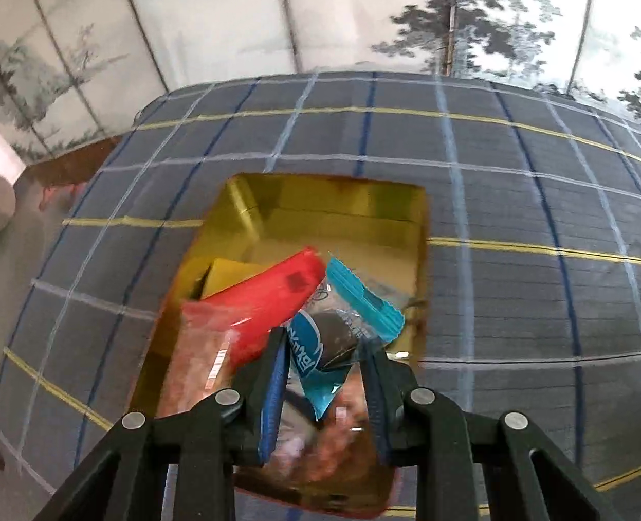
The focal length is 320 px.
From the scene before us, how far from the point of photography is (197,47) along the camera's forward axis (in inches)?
32.64

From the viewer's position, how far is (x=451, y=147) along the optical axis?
33.5 cm

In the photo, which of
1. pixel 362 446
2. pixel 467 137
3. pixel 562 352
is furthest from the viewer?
pixel 467 137

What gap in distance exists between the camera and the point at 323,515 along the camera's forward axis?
15.9 cm

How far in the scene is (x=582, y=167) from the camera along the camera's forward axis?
11.71 inches

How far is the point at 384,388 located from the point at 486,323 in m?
0.177

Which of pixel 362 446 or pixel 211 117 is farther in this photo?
pixel 211 117

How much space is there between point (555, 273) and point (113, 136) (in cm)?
163.5

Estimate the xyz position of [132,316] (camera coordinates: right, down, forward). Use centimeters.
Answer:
(-18.1, 5.4, 26.2)

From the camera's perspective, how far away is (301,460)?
155 millimetres

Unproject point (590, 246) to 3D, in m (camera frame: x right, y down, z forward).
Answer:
(0.277, -0.013, 0.237)

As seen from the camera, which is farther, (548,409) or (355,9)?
(355,9)

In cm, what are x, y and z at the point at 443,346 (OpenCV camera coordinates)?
(9.0, 6.4, 21.5)

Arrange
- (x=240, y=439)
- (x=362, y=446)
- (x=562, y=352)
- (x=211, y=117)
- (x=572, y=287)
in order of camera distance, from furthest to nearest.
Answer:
(x=211, y=117) > (x=572, y=287) > (x=562, y=352) > (x=362, y=446) > (x=240, y=439)

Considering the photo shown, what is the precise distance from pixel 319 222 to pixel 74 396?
11.91 inches

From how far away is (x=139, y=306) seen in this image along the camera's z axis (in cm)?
26.7

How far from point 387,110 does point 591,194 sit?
0.294 m

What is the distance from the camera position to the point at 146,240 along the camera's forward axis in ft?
1.032

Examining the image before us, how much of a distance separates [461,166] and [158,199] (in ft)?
1.184

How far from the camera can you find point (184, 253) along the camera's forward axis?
0.969 feet

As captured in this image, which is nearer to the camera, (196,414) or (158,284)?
(196,414)

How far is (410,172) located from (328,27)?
76.9cm

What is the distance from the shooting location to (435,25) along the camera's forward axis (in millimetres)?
681
